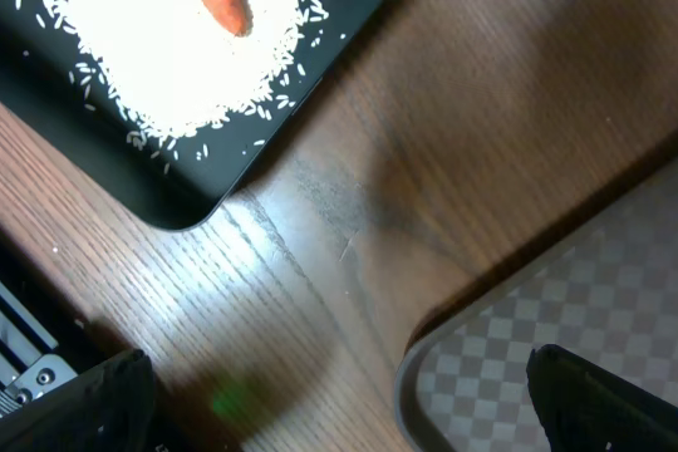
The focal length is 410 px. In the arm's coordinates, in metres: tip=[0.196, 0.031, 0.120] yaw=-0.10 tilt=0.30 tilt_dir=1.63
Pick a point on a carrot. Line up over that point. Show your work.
Carrot: at (235, 24)
Spot straight below the gripper: (347, 250)
Error right in the picture ≈ -0.056 m
Error up in the picture ≈ 0.114 m
Picture right, in the arm's axes = (cos(yaw), sin(yaw)) = (cos(-0.10), sin(-0.10)) = (0.995, -0.100)
Picture up, in the arm's axes = (-sin(yaw), cos(yaw)) = (0.100, 0.995)
Move = error right × picture right + error up × picture up = -0.056 × (0.995, -0.100) + 0.114 × (0.100, 0.995) = (-0.044, 0.119) m
New position = tip + move = (0.196, 0.031) + (-0.044, 0.119) = (0.152, 0.150) m
Distance to move = √((-0.044)² + 0.119²) = 0.127 m
Already lined up (within 0.02 m)? 0.127 ≥ 0.02, so no
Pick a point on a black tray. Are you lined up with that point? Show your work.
Black tray: at (16, 55)
Spot straight below the gripper: (347, 250)
Error right in the picture ≈ -0.180 m
Error up in the picture ≈ 0.105 m
Picture right, in the arm's axes = (cos(yaw), sin(yaw)) = (cos(-0.10), sin(-0.10)) = (0.995, -0.100)
Picture up, in the arm's axes = (-sin(yaw), cos(yaw)) = (0.100, 0.995)
Move = error right × picture right + error up × picture up = -0.180 × (0.995, -0.100) + 0.105 × (0.100, 0.995) = (-0.169, 0.122) m
New position = tip + move = (0.196, 0.031) + (-0.169, 0.122) = (0.027, 0.153) m
Distance to move = √((-0.169)² + 0.122²) = 0.208 m
Lined up (within 0.02 m)? 0.208 ≥ 0.02, so no
